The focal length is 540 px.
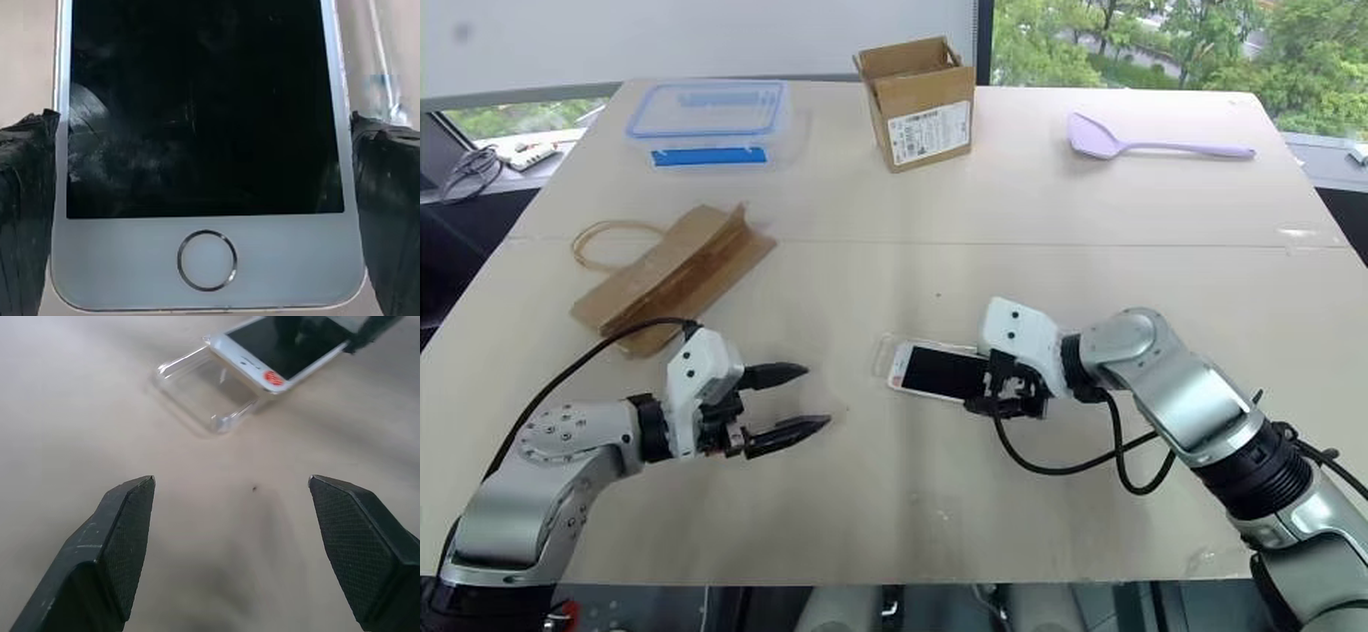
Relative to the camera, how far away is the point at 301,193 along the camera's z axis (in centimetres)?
10.2

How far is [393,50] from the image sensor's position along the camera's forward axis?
13.1 centimetres

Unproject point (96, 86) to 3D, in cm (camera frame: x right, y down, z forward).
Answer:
(-2.3, -1.4, 10.5)

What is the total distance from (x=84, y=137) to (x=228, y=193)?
0.029 meters

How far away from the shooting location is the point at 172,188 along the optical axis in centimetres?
10.1

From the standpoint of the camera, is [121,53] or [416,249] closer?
[416,249]

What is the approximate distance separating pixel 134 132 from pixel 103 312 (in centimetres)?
3.3

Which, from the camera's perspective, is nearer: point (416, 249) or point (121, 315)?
point (416, 249)

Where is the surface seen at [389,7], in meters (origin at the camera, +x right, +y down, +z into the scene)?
(0.043, -0.036, 0.130)

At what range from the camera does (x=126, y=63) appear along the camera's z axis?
0.347ft

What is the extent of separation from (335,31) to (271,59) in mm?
15

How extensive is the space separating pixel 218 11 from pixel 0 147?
0.171 feet

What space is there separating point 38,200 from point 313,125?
5.3 cm

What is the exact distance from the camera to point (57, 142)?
10.3cm

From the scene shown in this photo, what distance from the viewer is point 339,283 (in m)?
0.102

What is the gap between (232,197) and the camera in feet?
0.333

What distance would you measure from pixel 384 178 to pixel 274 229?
23 millimetres

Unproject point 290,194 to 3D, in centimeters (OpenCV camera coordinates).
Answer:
(1.5, 0.6, 10.2)

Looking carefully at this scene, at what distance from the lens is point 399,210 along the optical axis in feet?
0.269

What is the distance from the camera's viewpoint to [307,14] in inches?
4.35
